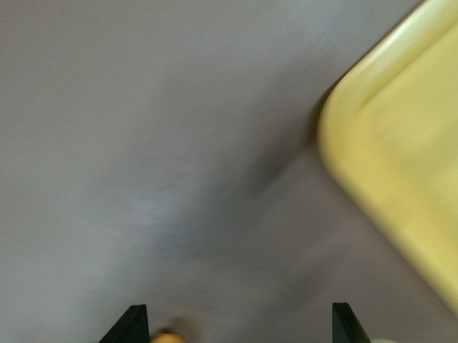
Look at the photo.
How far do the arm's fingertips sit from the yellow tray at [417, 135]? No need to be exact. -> approximately 15cm
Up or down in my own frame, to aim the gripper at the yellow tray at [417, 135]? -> up
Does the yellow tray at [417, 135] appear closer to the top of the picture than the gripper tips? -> yes
